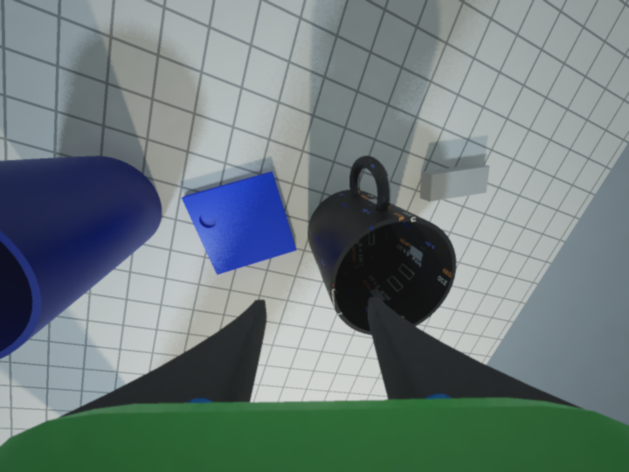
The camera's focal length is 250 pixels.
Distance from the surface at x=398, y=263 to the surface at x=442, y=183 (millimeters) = 96
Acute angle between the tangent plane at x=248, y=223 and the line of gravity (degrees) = 90
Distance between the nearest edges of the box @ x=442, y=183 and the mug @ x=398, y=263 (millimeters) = 41
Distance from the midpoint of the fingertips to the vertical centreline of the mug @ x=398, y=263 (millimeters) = 82
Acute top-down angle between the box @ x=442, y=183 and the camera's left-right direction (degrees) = 6
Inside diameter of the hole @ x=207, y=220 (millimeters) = 16
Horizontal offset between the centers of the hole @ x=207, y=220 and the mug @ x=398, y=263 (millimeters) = 151
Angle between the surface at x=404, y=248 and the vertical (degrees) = 0
